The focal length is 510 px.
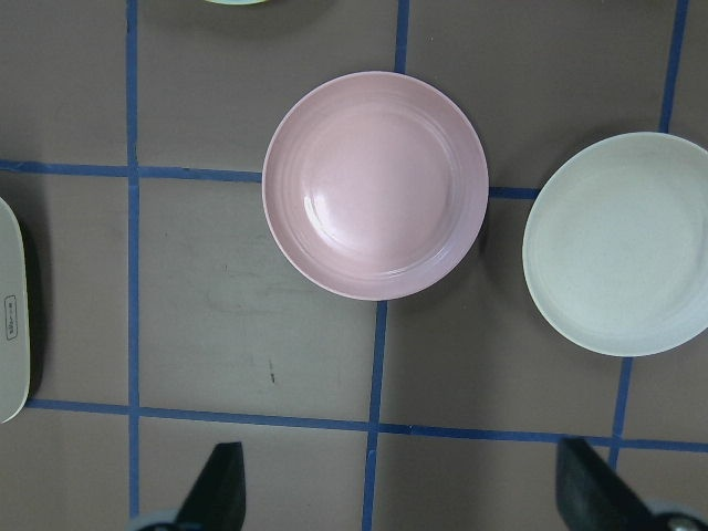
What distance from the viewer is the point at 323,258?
490 millimetres

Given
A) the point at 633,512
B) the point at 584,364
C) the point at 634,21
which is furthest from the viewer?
the point at 584,364

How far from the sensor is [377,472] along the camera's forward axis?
0.525 m

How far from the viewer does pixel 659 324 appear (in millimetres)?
478

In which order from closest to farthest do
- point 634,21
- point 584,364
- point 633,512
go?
1. point 633,512
2. point 634,21
3. point 584,364

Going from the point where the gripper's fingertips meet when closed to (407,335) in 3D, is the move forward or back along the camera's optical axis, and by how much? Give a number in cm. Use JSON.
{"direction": "forward", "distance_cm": 34.2}

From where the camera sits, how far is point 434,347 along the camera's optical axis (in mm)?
503

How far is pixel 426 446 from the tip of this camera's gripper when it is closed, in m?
0.384

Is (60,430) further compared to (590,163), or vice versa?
(60,430)

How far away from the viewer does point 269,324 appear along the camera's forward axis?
1.653 ft

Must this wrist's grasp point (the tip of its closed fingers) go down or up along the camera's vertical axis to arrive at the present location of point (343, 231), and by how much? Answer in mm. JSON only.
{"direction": "up", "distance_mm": 90}

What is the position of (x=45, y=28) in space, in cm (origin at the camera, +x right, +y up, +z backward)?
(-28.7, 21.7, -46.6)

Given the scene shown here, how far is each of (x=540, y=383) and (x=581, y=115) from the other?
0.257 meters

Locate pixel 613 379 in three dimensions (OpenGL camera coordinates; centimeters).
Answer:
(25.0, -11.4, -50.2)

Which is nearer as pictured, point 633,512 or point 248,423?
point 633,512

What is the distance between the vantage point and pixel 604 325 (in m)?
0.484

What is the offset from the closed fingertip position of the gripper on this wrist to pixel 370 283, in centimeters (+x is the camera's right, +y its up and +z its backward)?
(-0.1, 4.0, -33.1)

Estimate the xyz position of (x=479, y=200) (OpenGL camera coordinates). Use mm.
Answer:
(110, 58, -467)

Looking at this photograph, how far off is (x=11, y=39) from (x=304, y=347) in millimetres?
396

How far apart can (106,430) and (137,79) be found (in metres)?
0.351

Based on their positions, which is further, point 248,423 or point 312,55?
point 248,423

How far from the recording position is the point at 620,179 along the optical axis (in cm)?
46.4

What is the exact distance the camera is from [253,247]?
1.618ft

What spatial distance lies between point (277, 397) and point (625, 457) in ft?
1.170

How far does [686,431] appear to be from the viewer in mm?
508

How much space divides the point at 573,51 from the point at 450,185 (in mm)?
159

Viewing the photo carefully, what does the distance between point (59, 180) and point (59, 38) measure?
0.427 feet
